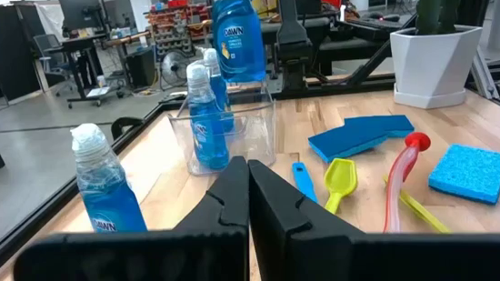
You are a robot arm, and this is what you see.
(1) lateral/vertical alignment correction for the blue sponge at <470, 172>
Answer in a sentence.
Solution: Before approaching the blue sponge at <470, 172>, the arm must first move 27.6 centimetres right and 11.6 centimetres down.
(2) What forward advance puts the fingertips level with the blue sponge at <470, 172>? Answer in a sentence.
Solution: Moving straight along its axis, the tool tip reaches the level of the blue sponge at <470, 172> after 20.2 centimetres.
